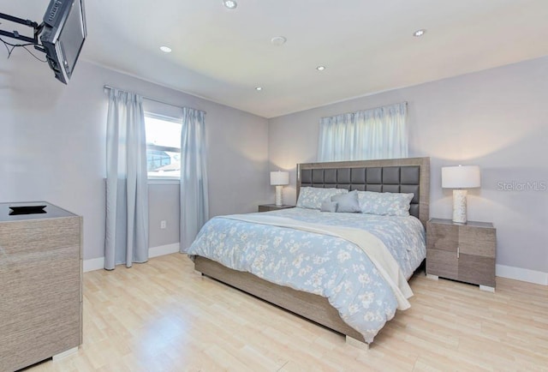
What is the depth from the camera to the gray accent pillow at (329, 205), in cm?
362.9
